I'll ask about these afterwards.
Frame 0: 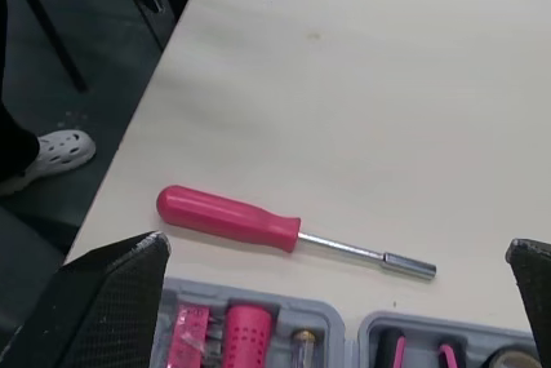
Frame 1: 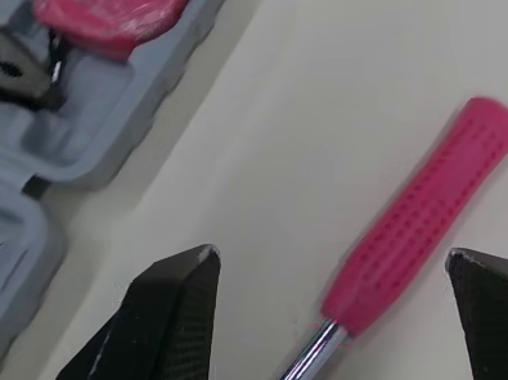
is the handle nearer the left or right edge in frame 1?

right

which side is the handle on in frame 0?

left

